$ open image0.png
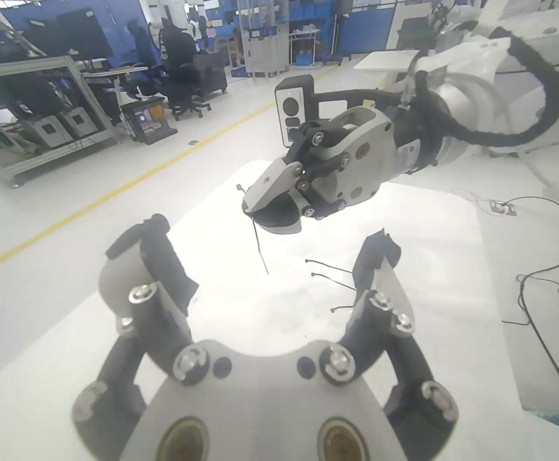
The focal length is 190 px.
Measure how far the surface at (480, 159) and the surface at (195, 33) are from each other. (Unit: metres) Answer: 4.52 m
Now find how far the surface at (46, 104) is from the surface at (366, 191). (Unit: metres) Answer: 3.48 m
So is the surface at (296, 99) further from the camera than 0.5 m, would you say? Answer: no
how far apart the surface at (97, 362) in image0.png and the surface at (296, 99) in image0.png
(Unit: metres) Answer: 0.43 m
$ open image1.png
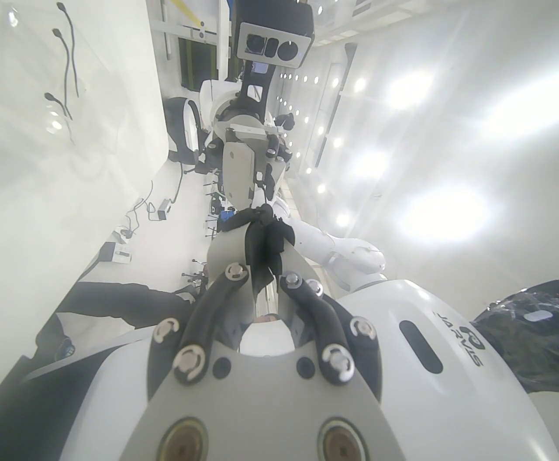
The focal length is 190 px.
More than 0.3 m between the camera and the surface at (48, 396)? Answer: yes
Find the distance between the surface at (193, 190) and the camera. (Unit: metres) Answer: 3.36 m
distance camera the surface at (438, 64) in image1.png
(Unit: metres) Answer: 3.42 m
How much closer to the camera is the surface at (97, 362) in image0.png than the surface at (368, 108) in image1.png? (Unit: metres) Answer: 4.16 m
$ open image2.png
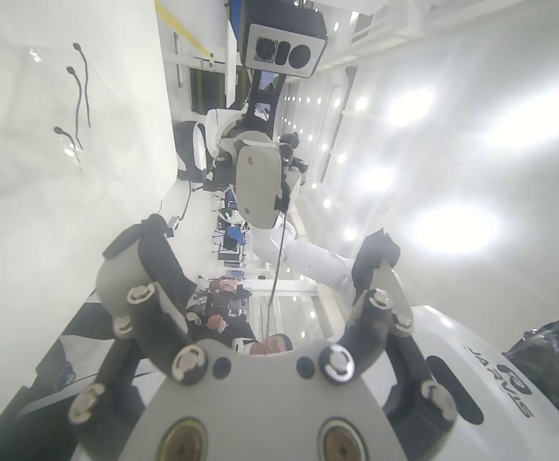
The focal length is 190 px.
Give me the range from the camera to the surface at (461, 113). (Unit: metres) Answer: 3.30 m
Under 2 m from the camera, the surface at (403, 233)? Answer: no
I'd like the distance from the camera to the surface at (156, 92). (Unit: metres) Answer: 0.43 m
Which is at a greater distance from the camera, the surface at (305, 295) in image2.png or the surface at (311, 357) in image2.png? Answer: the surface at (305, 295) in image2.png
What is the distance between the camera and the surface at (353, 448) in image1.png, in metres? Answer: 0.04 m
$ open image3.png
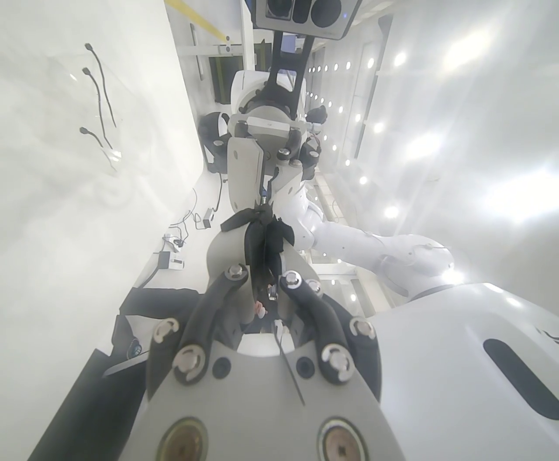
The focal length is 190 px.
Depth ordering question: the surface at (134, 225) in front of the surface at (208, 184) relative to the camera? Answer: yes
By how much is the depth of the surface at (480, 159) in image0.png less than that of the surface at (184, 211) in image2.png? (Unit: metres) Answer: 1.00 m
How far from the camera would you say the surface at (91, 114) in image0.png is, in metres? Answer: 2.36 m
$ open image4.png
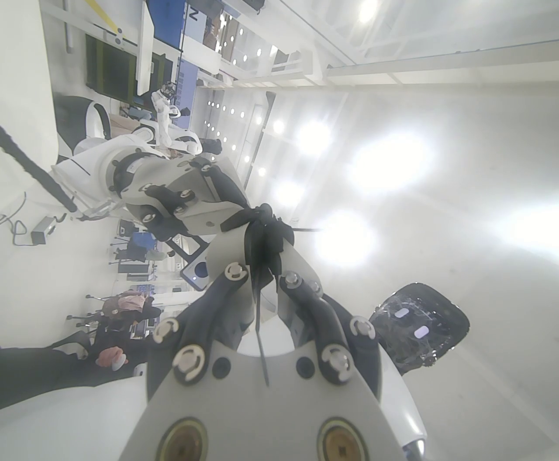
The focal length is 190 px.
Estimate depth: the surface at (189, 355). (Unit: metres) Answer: 0.06 m
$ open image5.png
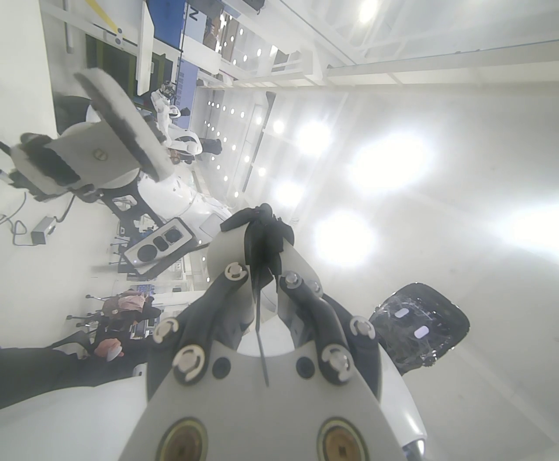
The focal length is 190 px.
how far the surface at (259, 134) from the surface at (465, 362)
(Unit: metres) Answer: 6.41 m
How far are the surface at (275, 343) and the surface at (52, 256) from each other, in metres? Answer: 2.71 m
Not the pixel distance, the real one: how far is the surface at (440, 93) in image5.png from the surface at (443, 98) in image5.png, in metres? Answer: 0.12 m
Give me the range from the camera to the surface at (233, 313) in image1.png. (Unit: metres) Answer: 0.08 m
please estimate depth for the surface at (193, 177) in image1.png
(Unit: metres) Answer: 3.34 m
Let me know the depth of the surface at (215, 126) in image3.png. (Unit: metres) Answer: 2.13 m
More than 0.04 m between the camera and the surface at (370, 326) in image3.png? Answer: yes
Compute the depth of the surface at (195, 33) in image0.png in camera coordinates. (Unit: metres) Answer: 3.39 m
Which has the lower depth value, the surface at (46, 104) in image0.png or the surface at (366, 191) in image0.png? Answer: the surface at (366, 191) in image0.png
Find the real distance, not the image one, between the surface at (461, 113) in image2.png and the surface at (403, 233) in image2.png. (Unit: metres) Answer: 2.23 m
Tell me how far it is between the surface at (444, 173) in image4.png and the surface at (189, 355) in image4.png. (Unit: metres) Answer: 4.23 m
